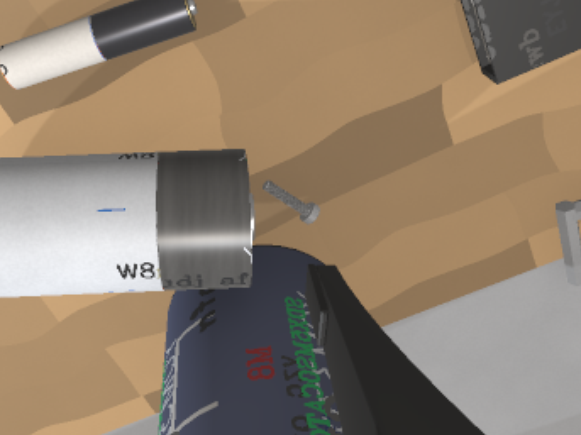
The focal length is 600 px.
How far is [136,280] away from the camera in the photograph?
131 millimetres

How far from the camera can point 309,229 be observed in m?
0.169

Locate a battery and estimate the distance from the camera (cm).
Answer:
(112,222), 12.5 cm

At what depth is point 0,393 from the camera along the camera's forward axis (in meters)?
0.187

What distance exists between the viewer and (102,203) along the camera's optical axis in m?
0.125

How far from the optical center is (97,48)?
4.89 inches

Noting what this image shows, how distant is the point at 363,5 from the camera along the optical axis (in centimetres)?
13.8

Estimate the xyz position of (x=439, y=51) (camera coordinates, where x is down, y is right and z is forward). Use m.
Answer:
(-0.040, 0.036, 0.146)

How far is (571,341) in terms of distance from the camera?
0.202 metres

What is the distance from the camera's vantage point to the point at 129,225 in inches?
4.92

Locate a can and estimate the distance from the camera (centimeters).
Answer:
(248, 386), 12.3 centimeters

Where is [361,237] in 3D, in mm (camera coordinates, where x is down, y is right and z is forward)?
(5, 19, 172)

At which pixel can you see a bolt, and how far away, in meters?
[295, 203], 0.159 meters

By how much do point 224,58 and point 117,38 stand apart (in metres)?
0.027
